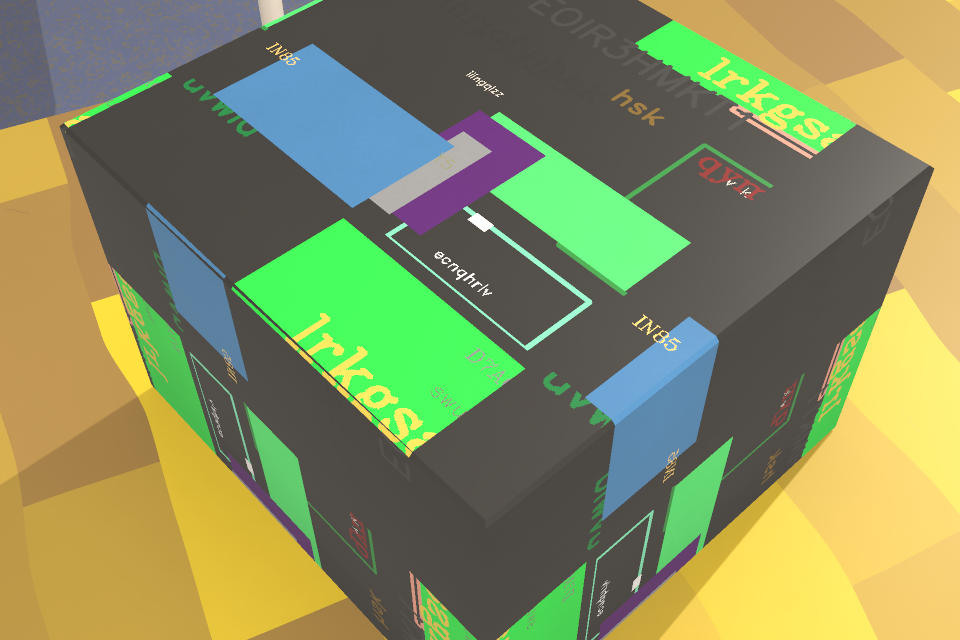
Of the two, point <501, 299> and point <742, 446>, the one nearest the camera is point <501, 299>.
Point <542, 112> is farther from the camera than point <528, 398> by 47 mm.
distance from point <500, 149> to the box at <495, 291> is roughly 37 mm
The estimated depth of the box at <495, 291> from the camera is 200 mm.
